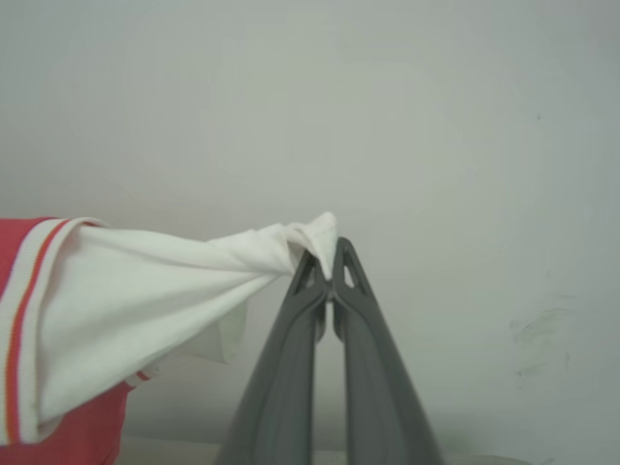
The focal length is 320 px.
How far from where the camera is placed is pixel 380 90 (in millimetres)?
303

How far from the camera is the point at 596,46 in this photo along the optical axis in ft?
0.98

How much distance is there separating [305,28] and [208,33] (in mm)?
89

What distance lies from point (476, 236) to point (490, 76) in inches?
6.82

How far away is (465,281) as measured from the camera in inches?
15.29

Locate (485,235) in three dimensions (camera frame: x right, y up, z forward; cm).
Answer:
(20.9, -0.3, 36.2)

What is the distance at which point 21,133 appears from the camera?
0.33 m

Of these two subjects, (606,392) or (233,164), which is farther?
(606,392)

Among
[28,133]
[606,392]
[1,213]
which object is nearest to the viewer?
[28,133]

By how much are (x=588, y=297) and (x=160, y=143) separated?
56.0 cm

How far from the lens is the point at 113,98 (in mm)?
314

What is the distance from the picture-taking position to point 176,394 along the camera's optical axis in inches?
18.93

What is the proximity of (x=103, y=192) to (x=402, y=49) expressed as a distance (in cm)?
34.5

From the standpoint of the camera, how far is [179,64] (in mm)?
299

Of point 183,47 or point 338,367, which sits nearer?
point 183,47

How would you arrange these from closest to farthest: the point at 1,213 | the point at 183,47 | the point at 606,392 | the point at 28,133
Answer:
the point at 183,47 → the point at 28,133 → the point at 1,213 → the point at 606,392

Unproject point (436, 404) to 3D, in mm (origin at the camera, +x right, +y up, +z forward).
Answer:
(197, -269, 480)

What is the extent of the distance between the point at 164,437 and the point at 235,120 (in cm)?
51.3

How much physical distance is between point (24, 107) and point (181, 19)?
7.39 inches

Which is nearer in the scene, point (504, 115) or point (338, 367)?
point (504, 115)

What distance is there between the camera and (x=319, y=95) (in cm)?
30.7

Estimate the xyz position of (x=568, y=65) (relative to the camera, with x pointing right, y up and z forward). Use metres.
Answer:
(0.269, 0.174, 0.302)

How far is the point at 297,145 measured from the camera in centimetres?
32.7
